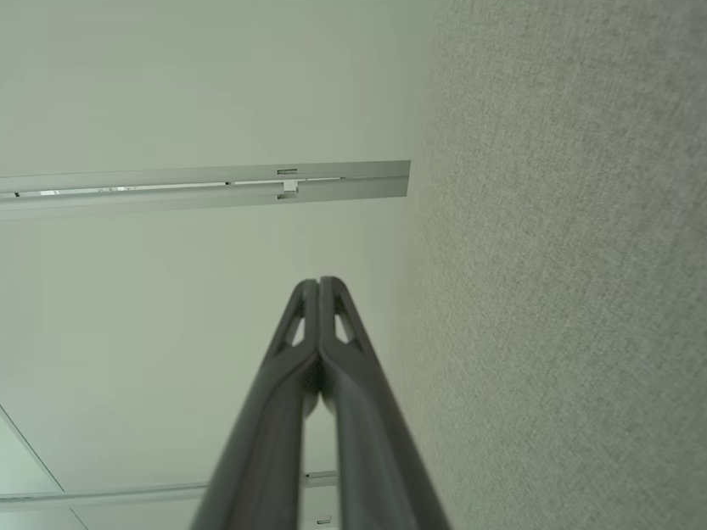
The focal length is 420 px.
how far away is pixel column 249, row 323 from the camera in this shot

91.9 centimeters

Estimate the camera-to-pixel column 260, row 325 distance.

92.7 centimeters

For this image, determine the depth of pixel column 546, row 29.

19.7 centimeters

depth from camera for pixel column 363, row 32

61.6 centimeters

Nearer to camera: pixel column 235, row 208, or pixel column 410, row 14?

pixel column 410, row 14

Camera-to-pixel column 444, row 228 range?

32.6 centimeters

